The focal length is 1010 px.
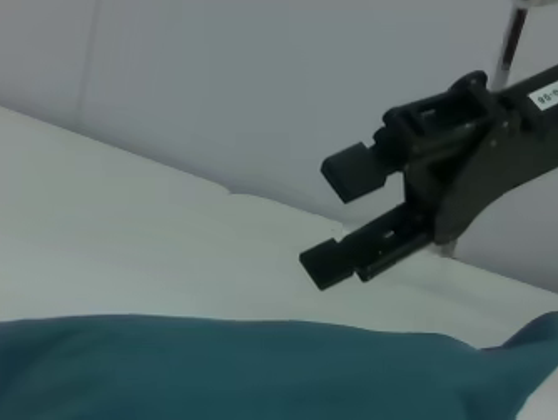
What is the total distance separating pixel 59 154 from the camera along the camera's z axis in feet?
2.948

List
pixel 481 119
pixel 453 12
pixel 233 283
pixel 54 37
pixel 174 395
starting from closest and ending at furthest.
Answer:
pixel 174 395 → pixel 481 119 → pixel 233 283 → pixel 453 12 → pixel 54 37

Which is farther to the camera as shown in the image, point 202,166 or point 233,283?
point 202,166

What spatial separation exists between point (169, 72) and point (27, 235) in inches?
13.22

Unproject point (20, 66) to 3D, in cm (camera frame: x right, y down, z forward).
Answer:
(-25.9, -14.5, 102.1)

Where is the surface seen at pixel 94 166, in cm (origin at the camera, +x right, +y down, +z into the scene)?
(-16.2, -3.9, 89.0)

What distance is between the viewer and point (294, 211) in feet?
2.957

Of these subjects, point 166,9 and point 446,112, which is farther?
point 166,9

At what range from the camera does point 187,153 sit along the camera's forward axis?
96.1cm

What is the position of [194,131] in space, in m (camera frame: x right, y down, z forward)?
(-0.079, -0.073, 0.955)

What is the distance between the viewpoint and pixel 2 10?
1.018m

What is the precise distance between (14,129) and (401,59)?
0.357 meters

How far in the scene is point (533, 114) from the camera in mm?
469

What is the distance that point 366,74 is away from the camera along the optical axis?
2.892 feet

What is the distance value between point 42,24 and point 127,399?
75.4 centimetres

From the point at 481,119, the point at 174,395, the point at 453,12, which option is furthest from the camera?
the point at 453,12

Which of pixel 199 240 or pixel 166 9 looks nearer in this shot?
pixel 199 240

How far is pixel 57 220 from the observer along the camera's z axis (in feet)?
2.329

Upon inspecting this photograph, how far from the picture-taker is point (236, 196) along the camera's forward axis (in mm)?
908

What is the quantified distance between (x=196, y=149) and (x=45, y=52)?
0.189 meters

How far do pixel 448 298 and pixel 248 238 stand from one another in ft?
0.506

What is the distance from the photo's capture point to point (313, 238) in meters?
0.825

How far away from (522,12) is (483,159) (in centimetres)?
38.9
